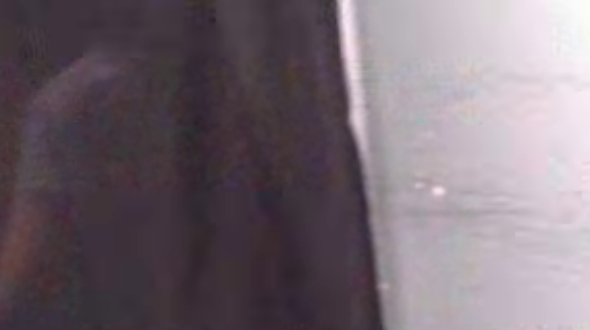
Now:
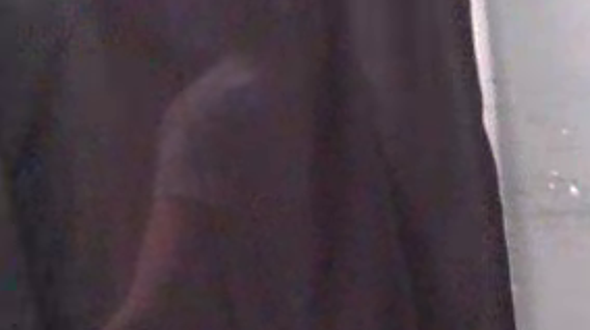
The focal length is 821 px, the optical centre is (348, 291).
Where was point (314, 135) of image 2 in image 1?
[181, 131]
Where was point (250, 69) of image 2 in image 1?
[113, 62]
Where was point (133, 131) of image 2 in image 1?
out of view
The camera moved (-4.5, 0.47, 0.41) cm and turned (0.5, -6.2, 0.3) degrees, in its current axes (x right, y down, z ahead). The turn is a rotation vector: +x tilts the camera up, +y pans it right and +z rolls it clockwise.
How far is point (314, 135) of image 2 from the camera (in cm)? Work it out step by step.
Match in image 1: (181, 131)
Lens distortion: small
With the camera's turn undone = (181, 131) rotated by (-0.5, 6.2, -0.3) degrees = (271, 142)
Parallax in x = 271 - 314 = -43 px
Pixels from centre = 271 - 348 = -77 px
Depth = (focal length * move right - pixels from centre * move ahead) / parallax = (821 * (-4.5) - (-77) * 0.41) / (-43) = (-3694.5 - (-31.57)) / (-43) = -3662.93 / (-43) = 85.2 cm
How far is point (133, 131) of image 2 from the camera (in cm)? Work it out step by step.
Match in image 1: out of view, so can't triangulate
Depth ~ 77.0 cm
